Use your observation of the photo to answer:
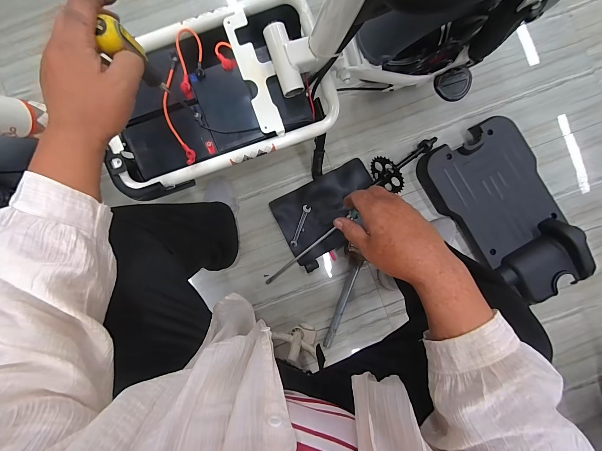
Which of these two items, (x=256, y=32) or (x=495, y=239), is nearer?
(x=256, y=32)

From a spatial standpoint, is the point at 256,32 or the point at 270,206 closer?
the point at 256,32

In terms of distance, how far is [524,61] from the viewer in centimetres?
77.8

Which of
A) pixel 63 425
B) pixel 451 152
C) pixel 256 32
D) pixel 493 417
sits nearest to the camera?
pixel 63 425

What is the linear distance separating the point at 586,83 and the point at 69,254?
1254mm

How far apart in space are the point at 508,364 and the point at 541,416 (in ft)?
0.146

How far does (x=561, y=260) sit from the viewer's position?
697mm

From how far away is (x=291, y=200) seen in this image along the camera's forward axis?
773 mm

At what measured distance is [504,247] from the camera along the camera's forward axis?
2.415ft

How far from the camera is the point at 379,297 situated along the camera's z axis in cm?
77.0

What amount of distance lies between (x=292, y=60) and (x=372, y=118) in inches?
15.51

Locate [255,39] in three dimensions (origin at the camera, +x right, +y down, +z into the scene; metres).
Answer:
(-0.083, -0.338, 0.500)

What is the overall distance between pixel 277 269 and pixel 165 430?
1.901 feet

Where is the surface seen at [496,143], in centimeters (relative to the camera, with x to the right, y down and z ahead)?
(52.3, -22.1, 73.7)

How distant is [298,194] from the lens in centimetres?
77.3

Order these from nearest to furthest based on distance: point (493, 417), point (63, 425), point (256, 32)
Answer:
point (63, 425), point (493, 417), point (256, 32)

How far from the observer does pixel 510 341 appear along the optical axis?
25.0 centimetres

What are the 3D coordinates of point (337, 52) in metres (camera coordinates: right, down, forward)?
(0.062, -0.300, 0.478)

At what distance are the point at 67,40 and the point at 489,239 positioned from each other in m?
0.892

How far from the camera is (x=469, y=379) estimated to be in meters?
0.247

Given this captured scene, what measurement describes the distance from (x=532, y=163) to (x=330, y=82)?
623 millimetres

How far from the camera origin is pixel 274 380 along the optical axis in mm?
272

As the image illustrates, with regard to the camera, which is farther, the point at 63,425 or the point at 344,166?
the point at 344,166
